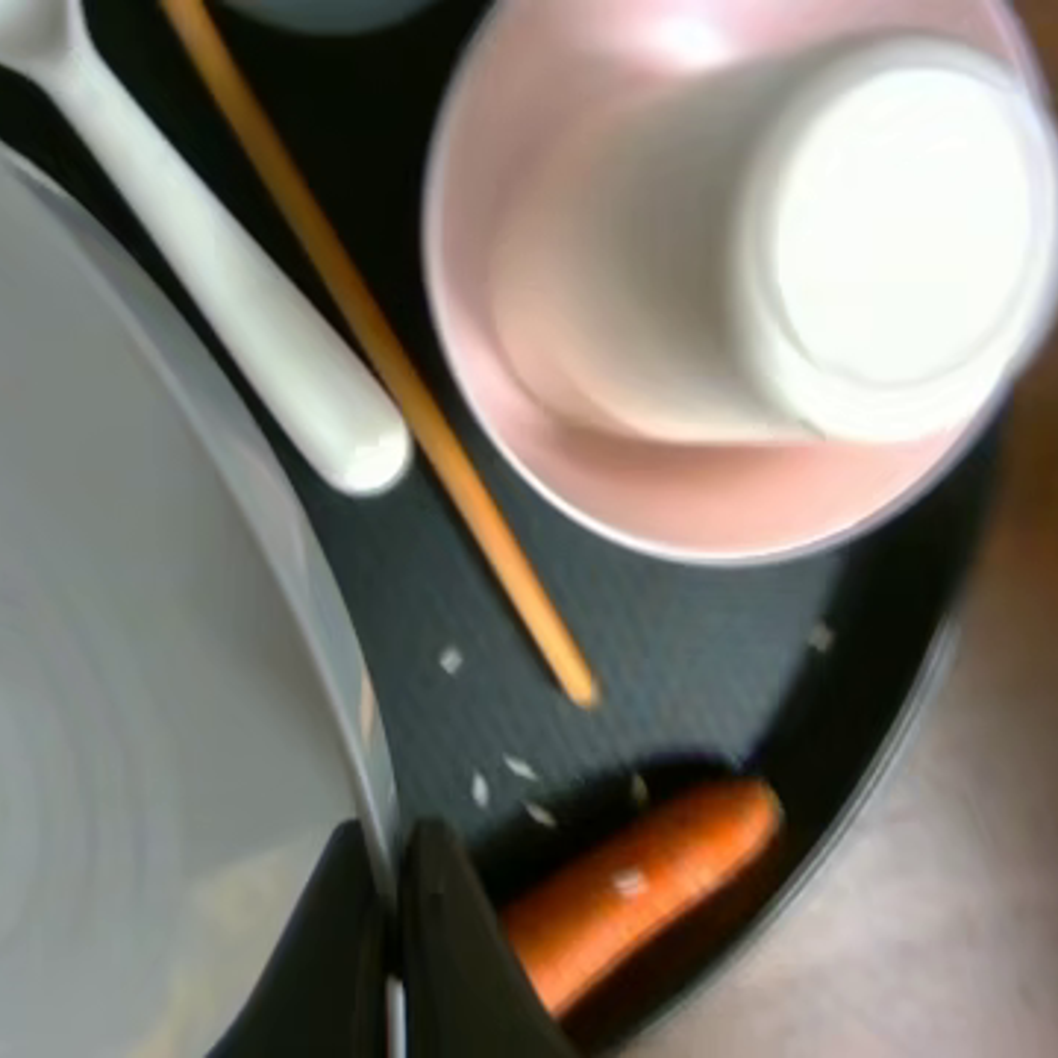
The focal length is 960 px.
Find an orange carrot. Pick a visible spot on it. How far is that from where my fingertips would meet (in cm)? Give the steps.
Where the fingertips would meet: at (395, 869), depth ~ 9.5 cm
Orange carrot: at (595, 912), depth ~ 22.3 cm
Forward = object depth - fingertip depth = 22.3 - 9.5 = 12.8 cm
Right of the fingertips ~ 4.6 cm
Down from the fingertips ~ 5.6 cm
Straight-line distance = sqrt(forward**2 + right**2 + down**2) = sqrt(12.8**2 + 4.6**2 + 5.6**2) = 14.7 cm
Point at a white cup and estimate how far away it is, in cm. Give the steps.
Pixel: (786, 260)
Opposite edges: (786, 57), (786, 439)
Size in pixels = 439 - 57 = 382 px
Physical size ~ 5.4 cm
Distance = focal length * physical size / size in pixels = 960 * 5.4 / 382 = 13.6 cm
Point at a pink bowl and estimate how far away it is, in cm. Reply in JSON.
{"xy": [568, 57], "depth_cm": 20.3}
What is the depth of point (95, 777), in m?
0.129
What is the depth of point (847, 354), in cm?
13.5
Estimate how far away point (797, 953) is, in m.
0.268
